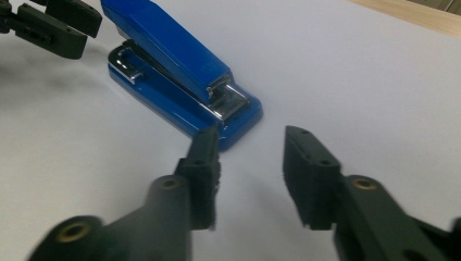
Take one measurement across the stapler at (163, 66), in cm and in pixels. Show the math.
True size ≈ 12.1 cm
Edge pixels: (112, 21), (242, 135)
Apparent size = √((242 - 112)² + (135 - 21)²) = 173 px
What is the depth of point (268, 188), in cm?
13.5
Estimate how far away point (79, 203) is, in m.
0.132
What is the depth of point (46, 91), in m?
0.191
